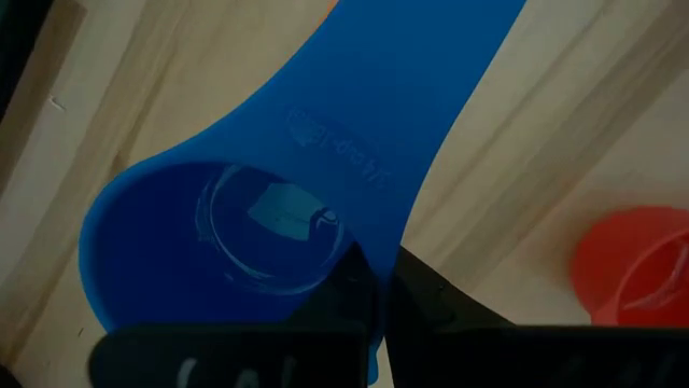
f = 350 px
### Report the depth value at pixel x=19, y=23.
172 millimetres.

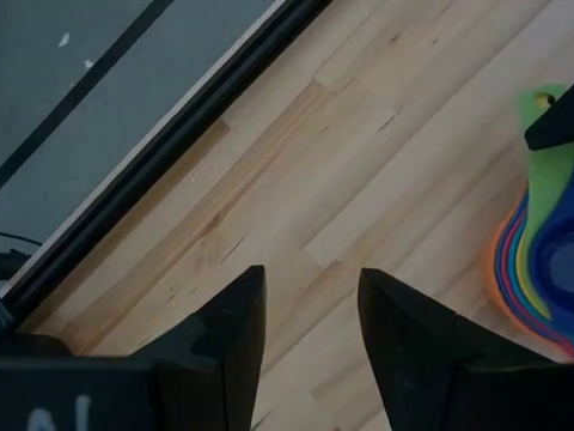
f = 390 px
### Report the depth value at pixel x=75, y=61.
1447 millimetres.

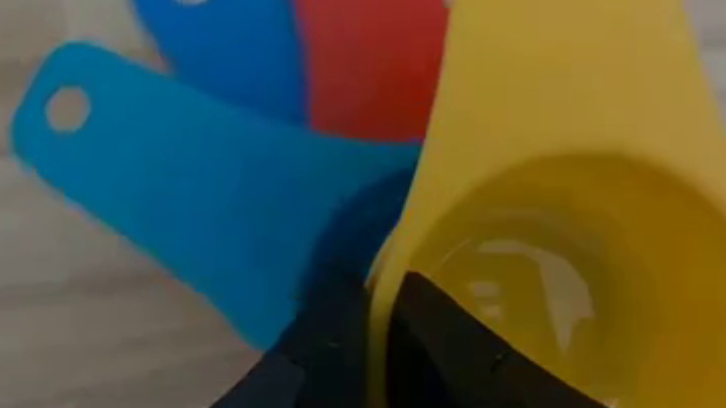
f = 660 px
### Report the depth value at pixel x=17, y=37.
174 millimetres.

